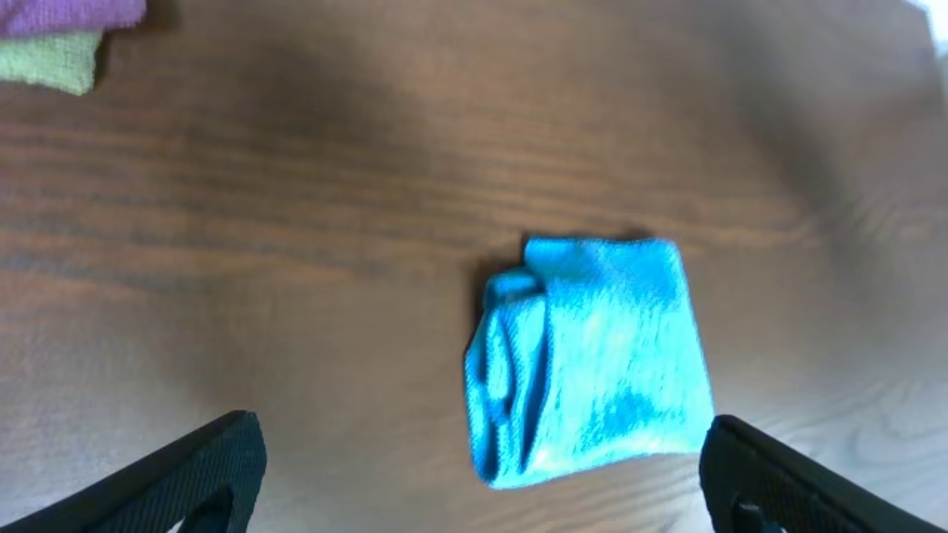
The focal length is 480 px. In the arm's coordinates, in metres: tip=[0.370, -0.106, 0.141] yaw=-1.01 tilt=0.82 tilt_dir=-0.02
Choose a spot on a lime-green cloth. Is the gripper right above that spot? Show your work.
Lime-green cloth: at (51, 59)
Going straight down, the gripper lands at: (309, 393)
Gap right in the image ≈ -0.107 m
Gap up in the image ≈ 0.124 m
Image right, in the arm's axes = (cos(yaw), sin(yaw)) = (cos(-1.01), sin(-1.01)) = (0.532, -0.847)
Image up, in the arm's axes = (-sin(yaw), cos(yaw)) = (0.847, 0.532)
Move = gap right × image right + gap up × image up = -0.107 × (0.532, -0.847) + 0.124 × (0.847, 0.532) = (0.048, 0.157) m
New position = tip + move = (0.370, -0.106) + (0.048, 0.157) = (0.418, 0.051) m
Length of the move = √(0.048² + 0.157²) = 0.164 m
Lined up (within 0.02 m)? 0.164 ≥ 0.02, so no
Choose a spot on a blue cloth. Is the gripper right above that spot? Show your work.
Blue cloth: at (587, 375)
Going straight down, the gripper lands at: (309, 393)
Gap right in the image ≈ 0.138 m
Gap up in the image ≈ 0.010 m
Image right, in the arm's axes = (cos(yaw), sin(yaw)) = (cos(-1.01), sin(-1.01)) = (0.532, -0.847)
Image up, in the arm's axes = (-sin(yaw), cos(yaw)) = (0.847, 0.532)
Move = gap right × image right + gap up × image up = 0.138 × (0.532, -0.847) + 0.010 × (0.847, 0.532) = (0.082, -0.112) m
New position = tip + move = (0.370, -0.106) + (0.082, -0.112) = (0.452, -0.218) m
Length of the move = √(0.082² + (-0.112)²) = 0.139 m
Lined up (within 0.02 m)? 0.139 ≥ 0.02, so no
